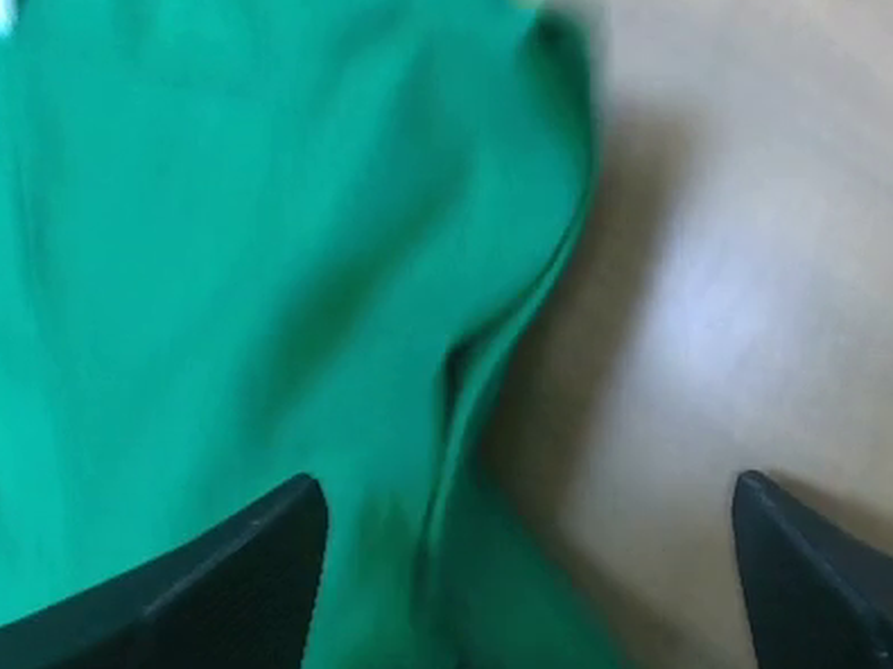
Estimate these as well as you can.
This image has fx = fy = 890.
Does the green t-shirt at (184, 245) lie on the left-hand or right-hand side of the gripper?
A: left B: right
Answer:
A
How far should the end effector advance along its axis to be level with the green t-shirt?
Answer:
6 cm
